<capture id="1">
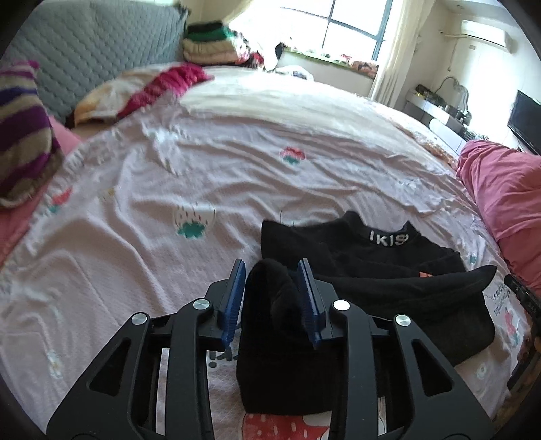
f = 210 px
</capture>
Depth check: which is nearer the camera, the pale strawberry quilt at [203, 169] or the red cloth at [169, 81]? The pale strawberry quilt
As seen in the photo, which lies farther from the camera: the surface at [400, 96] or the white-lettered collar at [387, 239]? The surface at [400, 96]
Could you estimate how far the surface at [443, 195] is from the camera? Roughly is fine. Approx. 0.47 m
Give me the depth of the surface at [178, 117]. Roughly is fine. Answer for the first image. Approx. 0.46 m
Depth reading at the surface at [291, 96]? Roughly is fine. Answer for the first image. Approx. 0.84 m
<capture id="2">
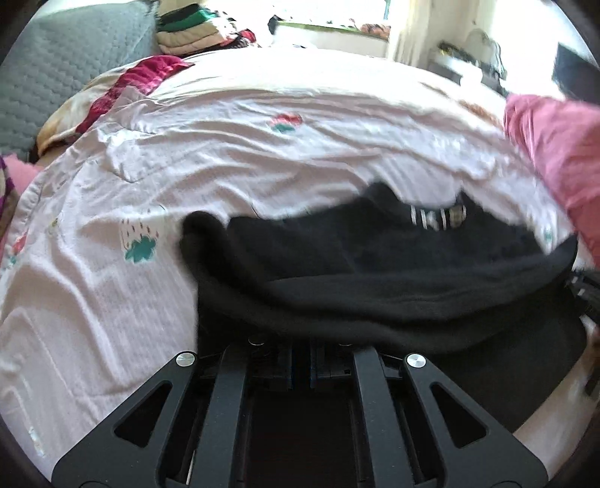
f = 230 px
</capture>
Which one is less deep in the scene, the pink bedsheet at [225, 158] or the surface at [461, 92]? The pink bedsheet at [225, 158]
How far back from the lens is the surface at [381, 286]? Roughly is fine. Approx. 0.14 m
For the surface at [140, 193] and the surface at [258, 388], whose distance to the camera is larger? The surface at [140, 193]
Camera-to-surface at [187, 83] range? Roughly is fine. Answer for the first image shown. Approx. 0.70 m
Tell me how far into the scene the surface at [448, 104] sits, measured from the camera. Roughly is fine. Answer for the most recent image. Approx. 0.60 m
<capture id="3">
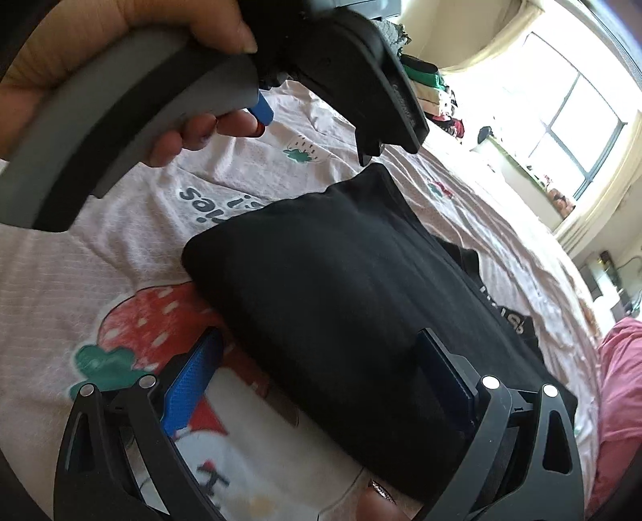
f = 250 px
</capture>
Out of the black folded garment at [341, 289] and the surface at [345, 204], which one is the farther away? The surface at [345, 204]
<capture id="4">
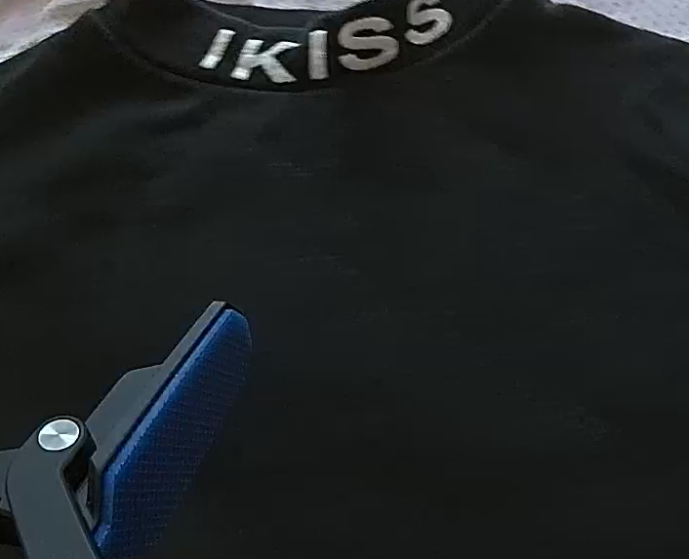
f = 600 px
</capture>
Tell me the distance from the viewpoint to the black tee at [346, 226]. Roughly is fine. Approx. 0.18 m
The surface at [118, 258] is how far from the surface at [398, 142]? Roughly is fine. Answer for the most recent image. Approx. 0.10 m
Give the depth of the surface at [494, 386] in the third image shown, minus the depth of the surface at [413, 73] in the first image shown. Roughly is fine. -1.83 m
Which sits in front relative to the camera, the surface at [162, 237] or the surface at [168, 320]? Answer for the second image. The surface at [168, 320]
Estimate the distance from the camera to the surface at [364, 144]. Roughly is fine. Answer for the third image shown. Approx. 0.14 m
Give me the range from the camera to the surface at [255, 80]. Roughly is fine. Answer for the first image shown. Approx. 1.01 m
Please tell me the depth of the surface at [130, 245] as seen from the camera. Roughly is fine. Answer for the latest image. Approx. 0.19 m
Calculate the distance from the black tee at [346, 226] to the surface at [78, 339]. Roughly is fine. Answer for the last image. Approx. 0.09 m
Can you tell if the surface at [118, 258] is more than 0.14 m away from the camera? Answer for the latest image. Yes
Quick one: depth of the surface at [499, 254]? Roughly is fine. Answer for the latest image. Approx. 0.17 m
